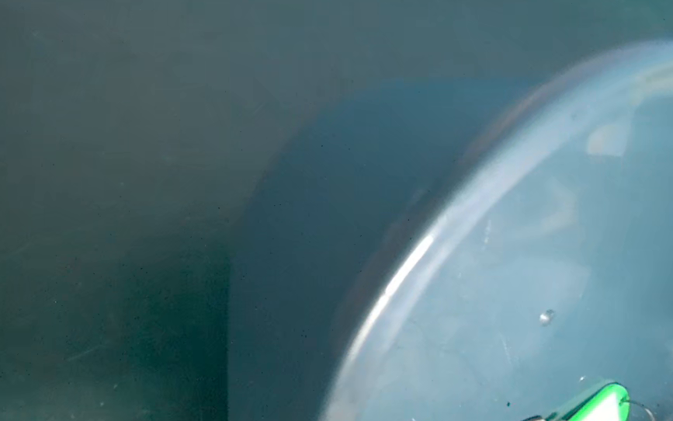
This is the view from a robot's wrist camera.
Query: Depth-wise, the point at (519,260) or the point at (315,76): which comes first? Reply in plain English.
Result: The point at (519,260) is closer to the camera.
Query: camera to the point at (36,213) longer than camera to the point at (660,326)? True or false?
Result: False.
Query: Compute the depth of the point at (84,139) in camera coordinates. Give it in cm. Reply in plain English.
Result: 14.5 cm, roughly.
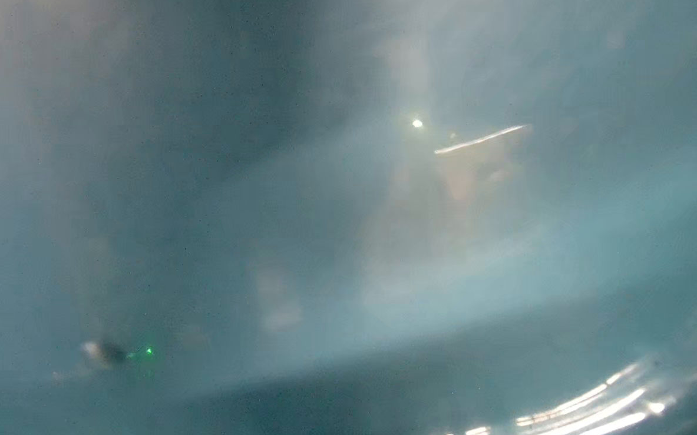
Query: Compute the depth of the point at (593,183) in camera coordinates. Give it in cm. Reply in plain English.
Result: 6.2 cm, roughly.
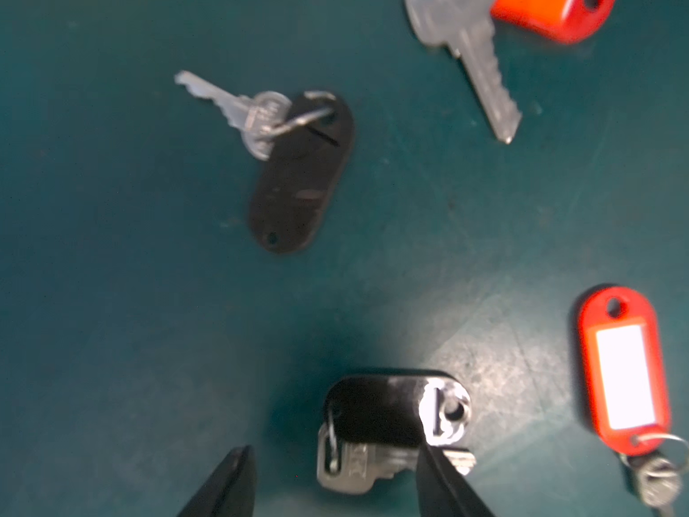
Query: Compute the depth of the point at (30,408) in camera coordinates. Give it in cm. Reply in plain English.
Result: 10.6 cm, roughly.
